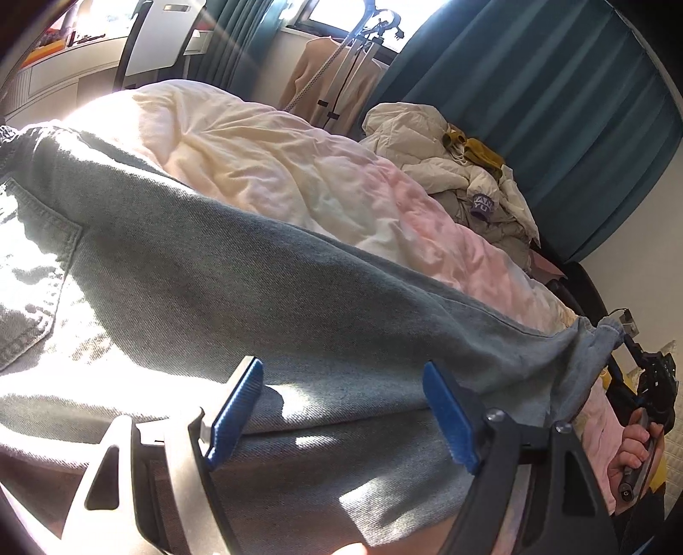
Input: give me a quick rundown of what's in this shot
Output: A pair of jeans is stretched out in front of a gripper with two blue-padded fingers, and a hand at the right holds another black device near the far end of the jeans. Behind them is a rumpled pastel bedspread with a puffy cream jacket on it. Curtains, a window and a white desk with a chair are in the background, with sunlight coming in.
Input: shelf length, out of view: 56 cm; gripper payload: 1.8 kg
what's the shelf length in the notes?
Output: The shelf length is given as 56 cm.
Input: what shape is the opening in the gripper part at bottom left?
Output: Roughly triangular
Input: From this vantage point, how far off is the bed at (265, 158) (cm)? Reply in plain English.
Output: The distance between the lens and the bed at (265, 158) is 27.2 cm.
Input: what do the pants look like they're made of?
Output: Denim
